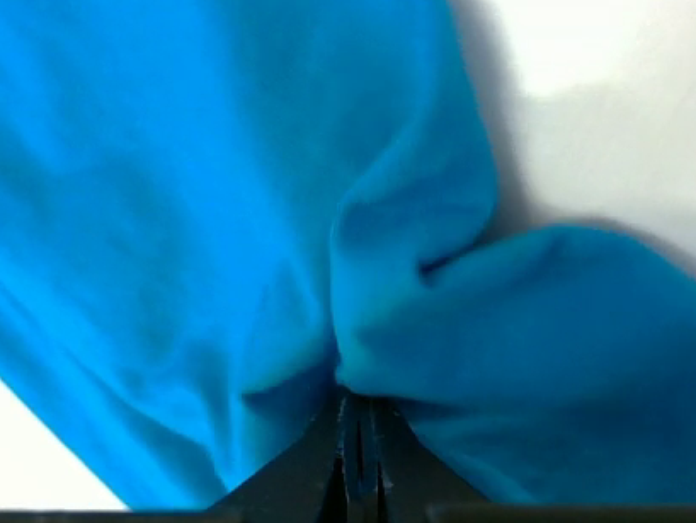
The z-distance from the camera to the shirt seen at (126,159) is 14.8cm.
In this image, the depth of the surface at (128,394) is roughly 17.7cm.
In the real scene, the surface at (433,440) and the shirt seen at (126,159) are separated by 8.8cm, point to point.
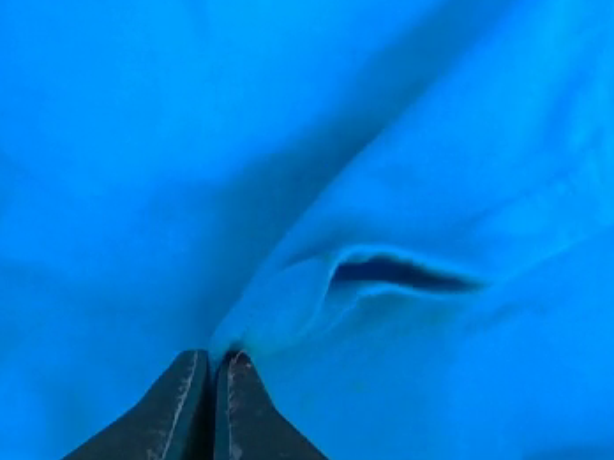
The z-distance from the camera to the cloth seen at (210,89) is 21.6cm.
In this image, the depth of the surface at (577,81) is roughly 22.6cm.
In the real scene, the surface at (134,242) and the cloth seen at (210,89) are separated by 5.3cm, point to point.
